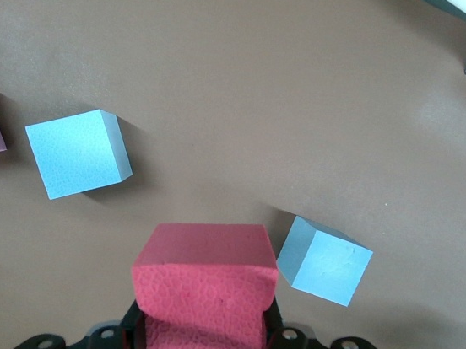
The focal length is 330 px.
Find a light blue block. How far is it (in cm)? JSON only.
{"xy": [78, 148], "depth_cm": 25.9}
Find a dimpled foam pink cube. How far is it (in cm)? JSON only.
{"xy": [204, 278], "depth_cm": 12.8}
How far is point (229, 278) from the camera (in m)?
0.128
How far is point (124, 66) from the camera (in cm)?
31.0
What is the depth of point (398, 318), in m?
0.388
